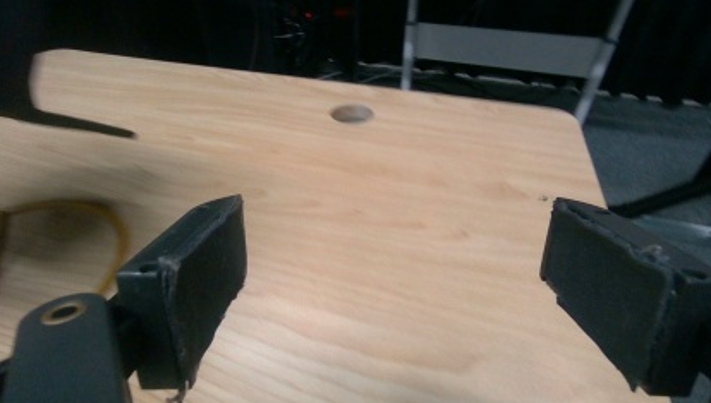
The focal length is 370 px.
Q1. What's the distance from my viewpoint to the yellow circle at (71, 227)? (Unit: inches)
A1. Approximately 11.3 inches

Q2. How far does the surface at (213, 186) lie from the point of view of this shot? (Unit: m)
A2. Approximately 0.326 meters

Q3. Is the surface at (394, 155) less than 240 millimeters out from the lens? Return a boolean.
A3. False

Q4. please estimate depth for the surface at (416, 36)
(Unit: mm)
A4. Approximately 1593 millimeters

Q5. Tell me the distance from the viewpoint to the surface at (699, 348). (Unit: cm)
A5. Approximately 6.3 centimeters

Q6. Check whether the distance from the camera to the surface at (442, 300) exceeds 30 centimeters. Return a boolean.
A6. False

